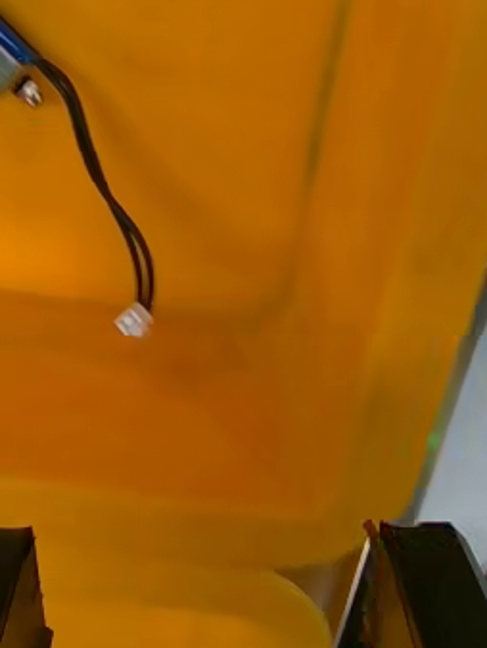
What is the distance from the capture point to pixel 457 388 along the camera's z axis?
0.221 meters

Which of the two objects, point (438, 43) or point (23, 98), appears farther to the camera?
point (23, 98)

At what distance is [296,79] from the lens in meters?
0.178

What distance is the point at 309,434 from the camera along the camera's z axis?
169mm

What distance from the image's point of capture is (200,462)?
167 millimetres

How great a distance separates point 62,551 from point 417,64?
0.392 ft

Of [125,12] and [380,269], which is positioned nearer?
[380,269]

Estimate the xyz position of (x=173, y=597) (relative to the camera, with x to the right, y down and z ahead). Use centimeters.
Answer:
(-1.5, 5.7, 17.1)

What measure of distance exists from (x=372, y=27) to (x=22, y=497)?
123 millimetres

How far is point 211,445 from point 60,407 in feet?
0.115

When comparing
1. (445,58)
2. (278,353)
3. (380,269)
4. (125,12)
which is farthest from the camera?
(278,353)

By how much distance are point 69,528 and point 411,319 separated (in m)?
0.081

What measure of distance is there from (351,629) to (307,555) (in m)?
0.117

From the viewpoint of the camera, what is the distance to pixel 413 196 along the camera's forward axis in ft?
0.409

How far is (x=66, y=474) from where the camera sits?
0.157 m

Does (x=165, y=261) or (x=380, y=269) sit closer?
(x=380, y=269)

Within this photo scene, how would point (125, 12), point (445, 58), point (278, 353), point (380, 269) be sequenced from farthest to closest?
1. point (278, 353)
2. point (125, 12)
3. point (380, 269)
4. point (445, 58)

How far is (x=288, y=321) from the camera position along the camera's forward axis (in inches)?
8.13

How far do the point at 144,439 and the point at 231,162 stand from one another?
7.1cm

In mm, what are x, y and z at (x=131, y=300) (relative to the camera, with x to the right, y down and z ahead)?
(-31, -7, 207)

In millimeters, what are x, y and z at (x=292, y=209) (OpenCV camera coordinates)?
(13, -30, 196)

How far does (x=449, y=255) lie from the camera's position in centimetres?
13.0

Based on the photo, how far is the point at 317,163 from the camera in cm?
18.9
